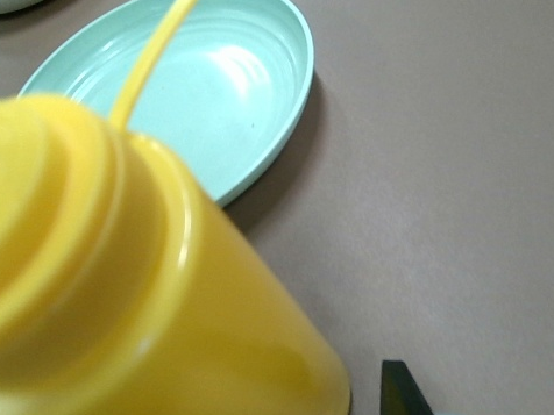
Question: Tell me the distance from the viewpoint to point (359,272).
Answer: About 19.5 centimetres from the camera.

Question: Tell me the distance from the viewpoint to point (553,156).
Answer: About 19.6 centimetres from the camera.

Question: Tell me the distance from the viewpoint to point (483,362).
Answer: About 16.4 centimetres from the camera.

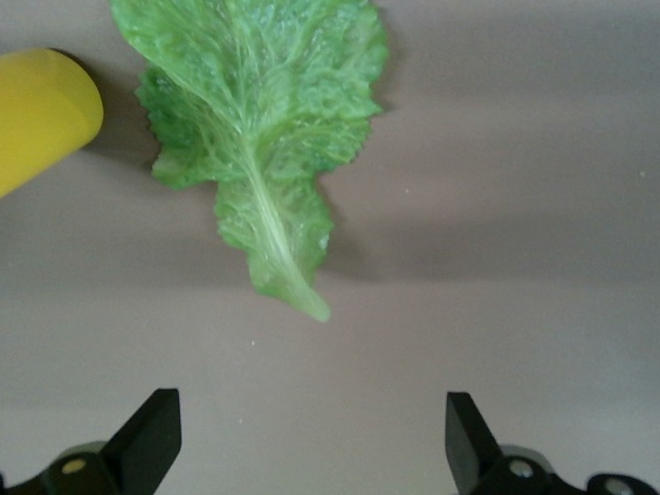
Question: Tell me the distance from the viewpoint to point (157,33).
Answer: About 18.1 centimetres from the camera.

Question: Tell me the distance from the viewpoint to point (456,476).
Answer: About 13.2 centimetres from the camera.

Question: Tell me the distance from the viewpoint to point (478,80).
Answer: About 20.2 centimetres from the camera.

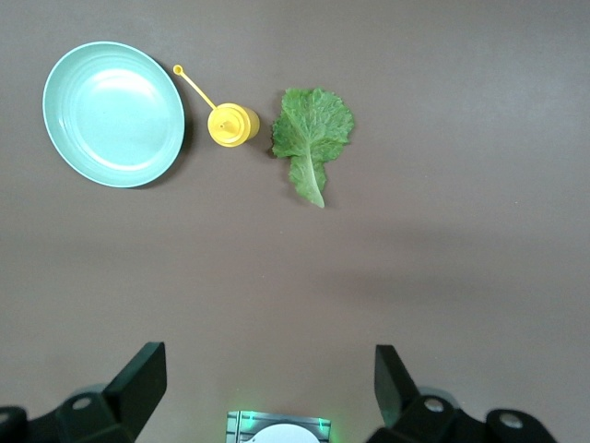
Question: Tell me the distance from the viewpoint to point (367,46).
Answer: About 50.5 centimetres from the camera.

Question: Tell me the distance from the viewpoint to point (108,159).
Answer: About 53.6 centimetres from the camera.

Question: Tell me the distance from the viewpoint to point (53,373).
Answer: About 64.4 centimetres from the camera.

